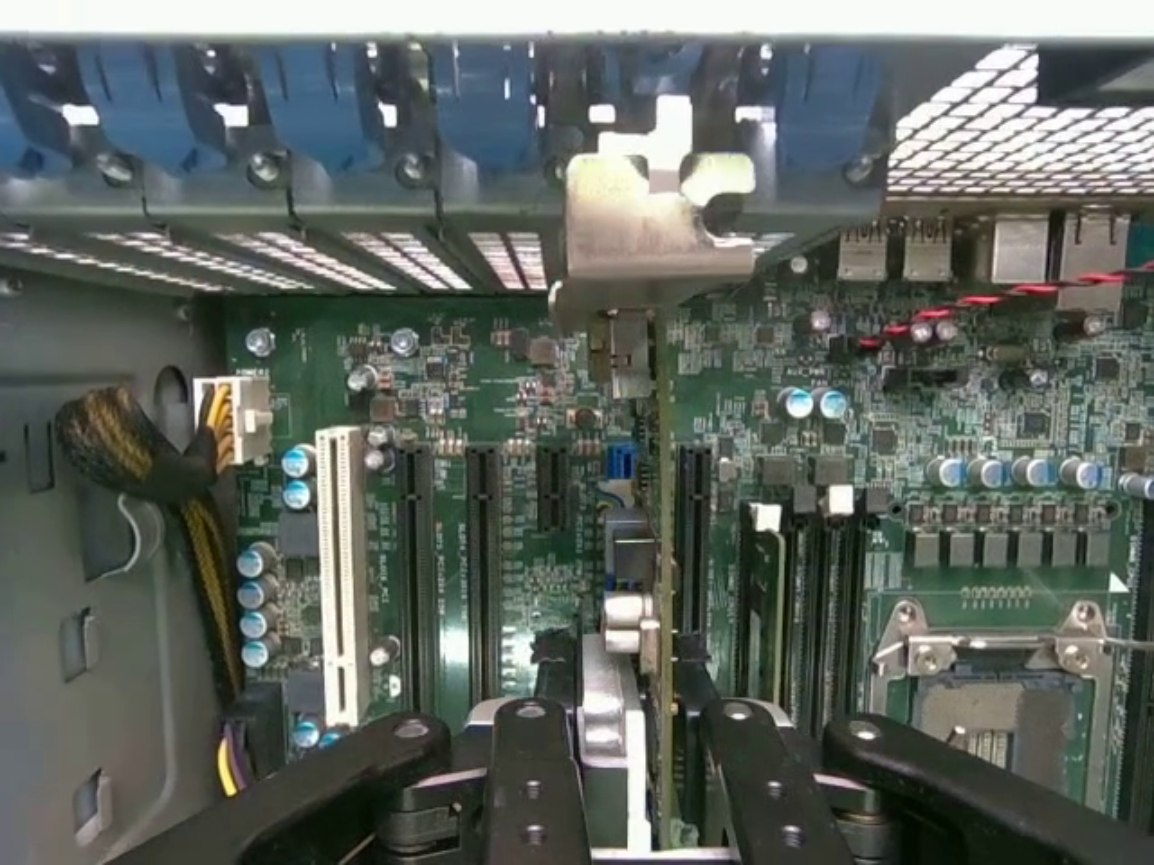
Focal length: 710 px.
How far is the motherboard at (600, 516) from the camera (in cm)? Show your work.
Actual span ≈ 27.3 cm
Edge pixels: (239, 494), (1141, 551)
Span in pixels = √((1141 − 239)² + (551 − 494)²) = 904 px
Depth = focal length × actual span / span in pixels = 710 × 27.3 / 904 = 21.4 cm
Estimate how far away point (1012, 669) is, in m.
0.217
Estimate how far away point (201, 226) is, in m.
0.103
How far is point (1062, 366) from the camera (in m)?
0.209
